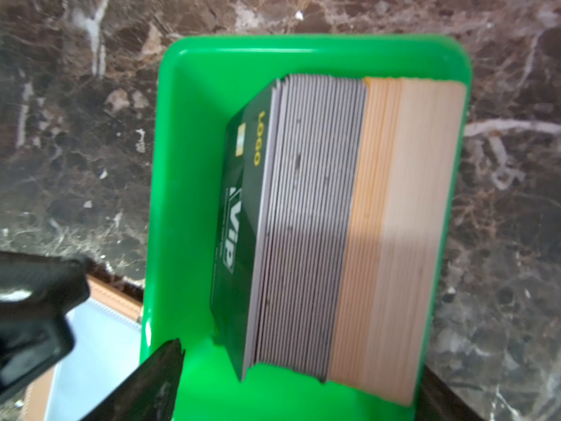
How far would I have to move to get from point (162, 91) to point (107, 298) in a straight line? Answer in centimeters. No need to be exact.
Around 12 cm.

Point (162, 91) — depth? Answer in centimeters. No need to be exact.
Around 8 cm.

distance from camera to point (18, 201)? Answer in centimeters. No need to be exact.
Around 15 cm.

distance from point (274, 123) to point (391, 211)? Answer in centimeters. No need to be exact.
Around 4 cm.

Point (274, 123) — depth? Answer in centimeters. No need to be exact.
Around 7 cm.

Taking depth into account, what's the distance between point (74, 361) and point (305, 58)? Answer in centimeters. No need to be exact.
Around 21 cm.

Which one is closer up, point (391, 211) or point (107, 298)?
Point (391, 211).

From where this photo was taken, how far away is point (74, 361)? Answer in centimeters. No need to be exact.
Around 15 cm.

